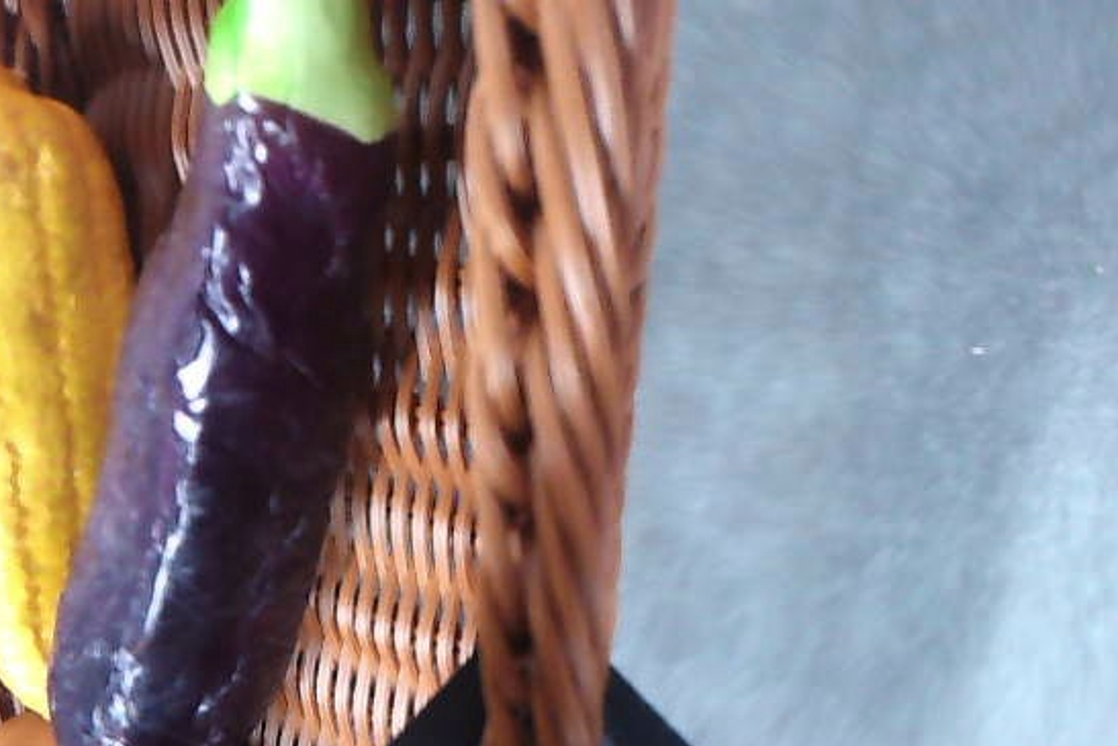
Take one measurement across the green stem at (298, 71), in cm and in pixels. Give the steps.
True span ≈ 2.4 cm
Edges: (207, 71), (383, 71)
Span in the image = 383 - 207 = 176 px
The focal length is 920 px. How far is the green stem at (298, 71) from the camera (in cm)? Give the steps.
Distance from the camera = focal length · true span / span in the image = 920 · 2.4 / 176 = 12.5 cm
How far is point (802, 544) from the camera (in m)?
0.22
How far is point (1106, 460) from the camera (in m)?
0.19
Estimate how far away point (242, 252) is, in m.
0.13
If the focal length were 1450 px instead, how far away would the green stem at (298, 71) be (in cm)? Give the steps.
Distance from the camera = focal length · true span / span in the image = 1450 · 2.4 / 176 = 19.8 cm
